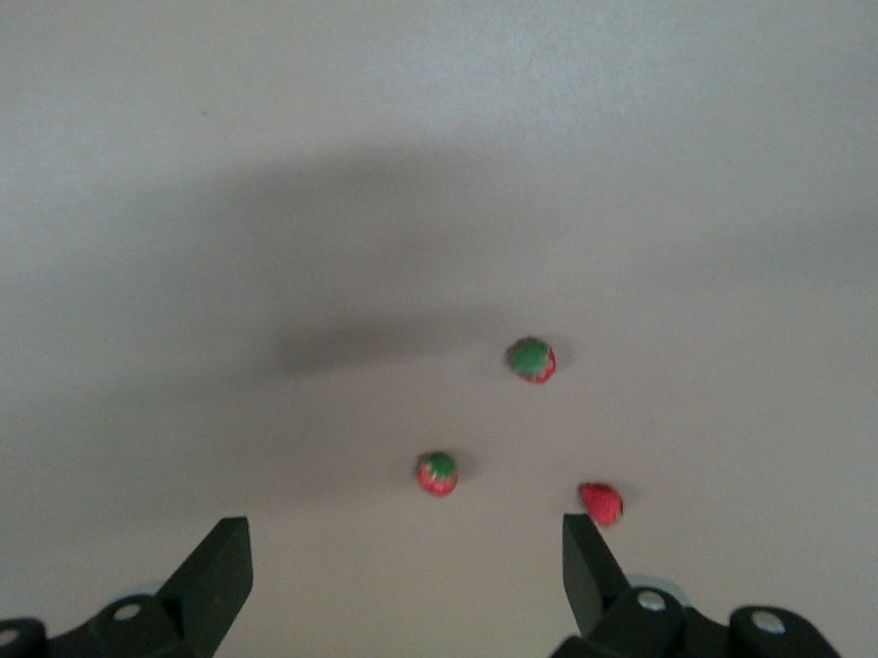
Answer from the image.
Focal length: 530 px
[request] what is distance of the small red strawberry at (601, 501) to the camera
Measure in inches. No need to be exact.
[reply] 17 inches
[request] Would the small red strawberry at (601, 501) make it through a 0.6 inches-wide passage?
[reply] no
